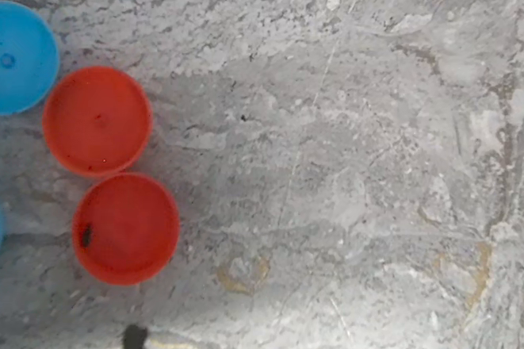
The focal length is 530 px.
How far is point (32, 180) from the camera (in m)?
0.138
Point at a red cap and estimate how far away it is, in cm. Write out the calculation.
Pixel: (124, 230)
Edges: (76, 254), (175, 205)
Span in the image = √((175 − 76)² + (254 − 205)²) = 110 px
True span ≈ 2.7 cm
Depth = focal length × true span / span in the image = 530 × 2.7 / 110 = 13.0 cm
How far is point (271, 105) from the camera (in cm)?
15.4
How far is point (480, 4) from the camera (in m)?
0.172
